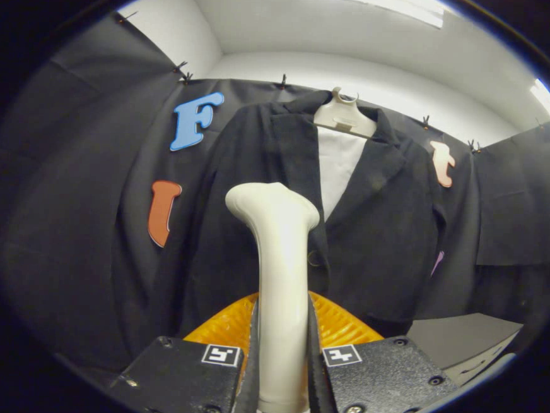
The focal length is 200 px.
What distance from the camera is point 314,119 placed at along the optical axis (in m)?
0.338

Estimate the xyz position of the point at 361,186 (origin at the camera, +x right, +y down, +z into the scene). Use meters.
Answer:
(0.122, -0.033, 0.268)

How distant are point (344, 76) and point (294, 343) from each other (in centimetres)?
161.1

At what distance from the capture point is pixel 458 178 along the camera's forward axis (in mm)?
758

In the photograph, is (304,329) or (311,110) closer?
(304,329)

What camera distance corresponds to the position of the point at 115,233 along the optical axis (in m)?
0.662

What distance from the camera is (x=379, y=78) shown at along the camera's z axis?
1.069 metres

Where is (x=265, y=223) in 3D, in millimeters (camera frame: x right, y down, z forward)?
(-7, 14, 144)

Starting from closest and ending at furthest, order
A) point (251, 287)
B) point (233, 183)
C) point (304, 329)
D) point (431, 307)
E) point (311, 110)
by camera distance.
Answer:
point (304, 329) < point (251, 287) < point (233, 183) < point (311, 110) < point (431, 307)

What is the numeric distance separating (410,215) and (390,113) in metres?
0.942

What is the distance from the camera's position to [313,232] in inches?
9.98

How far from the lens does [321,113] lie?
344 mm

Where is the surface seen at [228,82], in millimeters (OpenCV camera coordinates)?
(-268, -774, 884)

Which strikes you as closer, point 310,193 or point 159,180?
point 310,193

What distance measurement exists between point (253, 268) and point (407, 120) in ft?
3.810

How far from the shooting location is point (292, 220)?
148mm

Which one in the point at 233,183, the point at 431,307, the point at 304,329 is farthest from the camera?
the point at 431,307

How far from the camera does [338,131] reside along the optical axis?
325 millimetres

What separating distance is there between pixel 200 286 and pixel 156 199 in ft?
2.204

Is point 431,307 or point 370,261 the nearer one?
point 370,261

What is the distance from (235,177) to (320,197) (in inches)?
4.95

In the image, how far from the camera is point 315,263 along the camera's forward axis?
0.821 feet

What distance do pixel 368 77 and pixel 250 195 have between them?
1.573m
